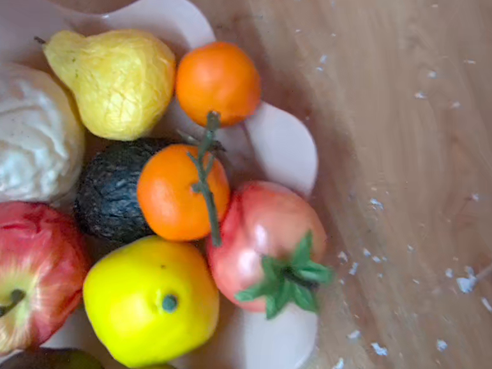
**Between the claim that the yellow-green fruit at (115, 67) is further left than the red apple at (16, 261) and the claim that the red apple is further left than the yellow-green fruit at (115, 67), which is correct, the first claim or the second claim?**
the second claim

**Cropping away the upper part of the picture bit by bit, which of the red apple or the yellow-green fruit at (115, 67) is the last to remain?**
the red apple

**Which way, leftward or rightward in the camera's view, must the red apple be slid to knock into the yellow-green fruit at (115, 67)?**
rightward

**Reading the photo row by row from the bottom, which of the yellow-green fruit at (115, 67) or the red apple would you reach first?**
the red apple

